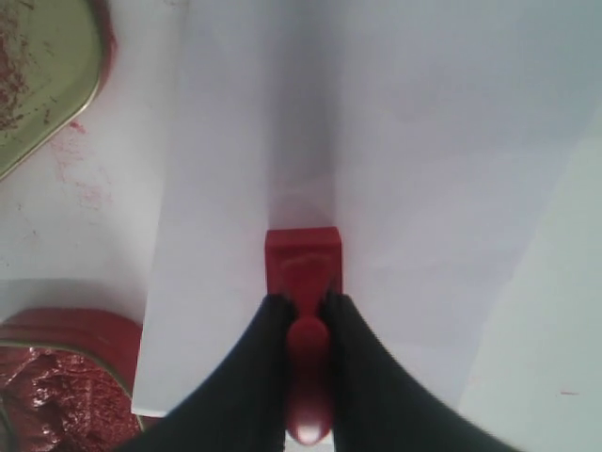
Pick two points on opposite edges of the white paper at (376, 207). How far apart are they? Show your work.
True span ≈ 12.0 cm
Endpoints: (163, 207), (542, 207)
Apparent span = 542 - 163 = 379 px
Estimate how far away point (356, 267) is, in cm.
15.3
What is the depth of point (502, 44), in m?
0.12
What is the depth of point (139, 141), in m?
0.15
